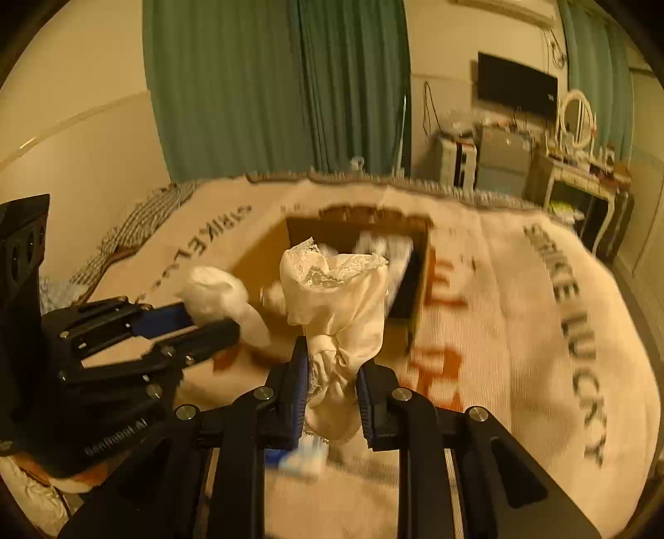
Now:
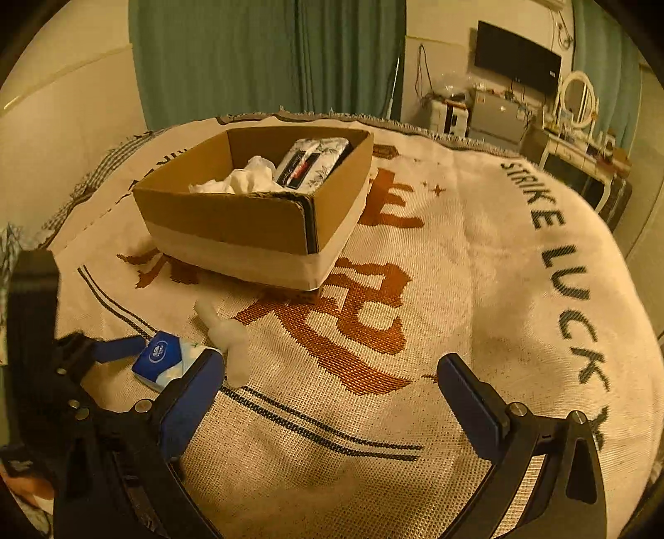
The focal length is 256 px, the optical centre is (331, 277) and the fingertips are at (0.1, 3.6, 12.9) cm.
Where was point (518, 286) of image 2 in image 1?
[542, 353]
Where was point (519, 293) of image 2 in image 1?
[543, 359]
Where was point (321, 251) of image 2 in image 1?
[410, 352]
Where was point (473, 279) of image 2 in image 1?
[509, 350]
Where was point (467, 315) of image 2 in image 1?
[506, 381]
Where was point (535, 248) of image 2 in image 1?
[556, 317]
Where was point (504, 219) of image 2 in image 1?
[531, 293]
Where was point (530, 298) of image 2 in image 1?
[552, 362]
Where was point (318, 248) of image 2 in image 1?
[409, 352]
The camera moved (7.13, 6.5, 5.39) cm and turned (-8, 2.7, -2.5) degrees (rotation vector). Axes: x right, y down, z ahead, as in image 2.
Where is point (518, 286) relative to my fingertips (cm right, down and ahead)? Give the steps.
In image 1: (542, 353)
Lens distortion: too large to triangulate
Estimated depth ≈ 19.4 cm
Right of the camera ≈ 17.6 cm
Down from the camera ≈ 0.8 cm
From the fingertips = (right, down, depth) - fingertips = (17.6, 0.8, 19.4) - (0.1, 3.6, 12.9) = (17.5, -2.8, 6.5) cm
Between the fingers? no
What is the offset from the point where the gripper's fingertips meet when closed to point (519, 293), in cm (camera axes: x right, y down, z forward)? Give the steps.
In image 1: (543, 359)
Lens distortion: too large to triangulate
Estimated depth ≈ 18.6 cm
Right of the camera ≈ 17.1 cm
Down from the camera ≈ 1.4 cm
From the fingertips = (right, down, depth) - fingertips = (17.1, 1.4, 18.6) - (0.1, 3.6, 12.9) = (17.0, -2.2, 5.7) cm
Between the fingers? no
